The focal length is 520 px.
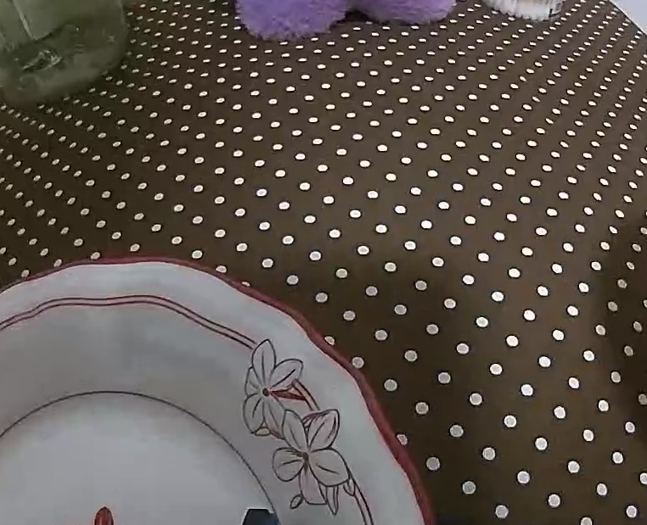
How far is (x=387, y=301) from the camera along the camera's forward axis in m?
0.17

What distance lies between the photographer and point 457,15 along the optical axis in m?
0.29

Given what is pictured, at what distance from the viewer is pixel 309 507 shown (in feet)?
0.36

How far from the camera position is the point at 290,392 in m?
0.12

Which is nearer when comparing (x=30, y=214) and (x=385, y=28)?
(x=30, y=214)

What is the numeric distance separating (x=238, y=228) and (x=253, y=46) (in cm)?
13.6

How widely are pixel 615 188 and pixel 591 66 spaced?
0.10 meters

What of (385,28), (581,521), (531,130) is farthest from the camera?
(385,28)

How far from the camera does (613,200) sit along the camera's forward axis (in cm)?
19.0

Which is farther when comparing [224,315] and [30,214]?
[30,214]

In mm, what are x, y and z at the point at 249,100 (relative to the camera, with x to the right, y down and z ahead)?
(-34, -77, 235)

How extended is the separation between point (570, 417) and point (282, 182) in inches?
5.16

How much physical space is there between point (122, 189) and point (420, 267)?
124 millimetres

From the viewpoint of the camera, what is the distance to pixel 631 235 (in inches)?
7.07

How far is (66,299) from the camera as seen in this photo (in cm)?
13.6

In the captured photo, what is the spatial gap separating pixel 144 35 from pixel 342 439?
286mm

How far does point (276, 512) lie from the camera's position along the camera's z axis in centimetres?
11.8

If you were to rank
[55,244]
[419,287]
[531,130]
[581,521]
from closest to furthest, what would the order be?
[581,521] < [419,287] < [55,244] < [531,130]

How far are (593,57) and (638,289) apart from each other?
0.17m

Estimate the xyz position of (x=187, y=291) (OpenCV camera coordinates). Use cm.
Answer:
(-3.5, 0.7, 13.3)

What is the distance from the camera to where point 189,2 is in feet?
1.04

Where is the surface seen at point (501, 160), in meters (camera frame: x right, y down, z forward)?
(0.071, -0.044, 0.204)

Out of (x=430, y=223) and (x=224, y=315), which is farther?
(x=430, y=223)
